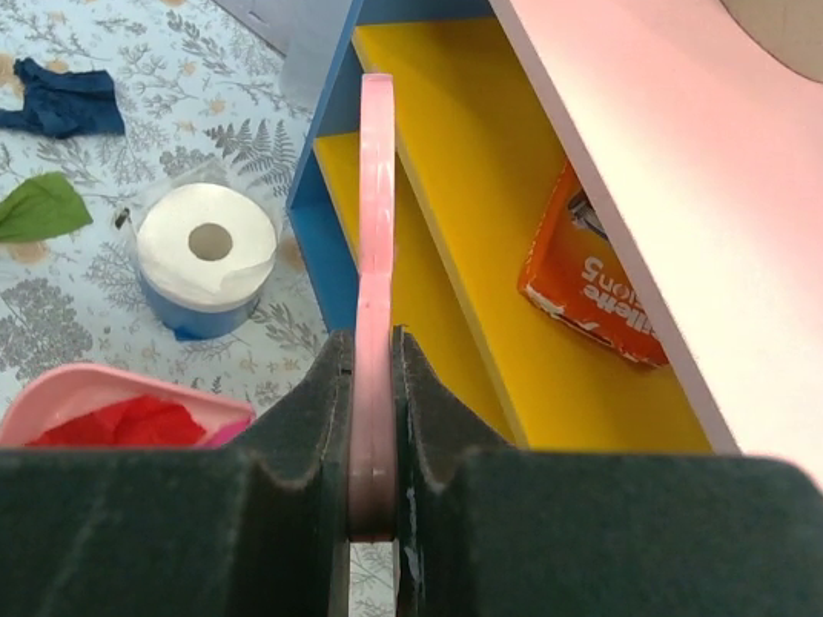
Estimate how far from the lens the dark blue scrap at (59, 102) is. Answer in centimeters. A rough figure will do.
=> Approximately 59cm.
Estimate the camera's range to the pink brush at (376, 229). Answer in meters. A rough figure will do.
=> Approximately 0.16m.
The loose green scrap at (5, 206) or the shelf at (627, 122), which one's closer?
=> The shelf.
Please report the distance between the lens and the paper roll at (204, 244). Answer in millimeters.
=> Approximately 496mm.
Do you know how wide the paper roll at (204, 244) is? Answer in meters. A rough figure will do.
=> Approximately 0.11m.
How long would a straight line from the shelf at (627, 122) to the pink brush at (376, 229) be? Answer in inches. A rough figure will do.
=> Approximately 6in.
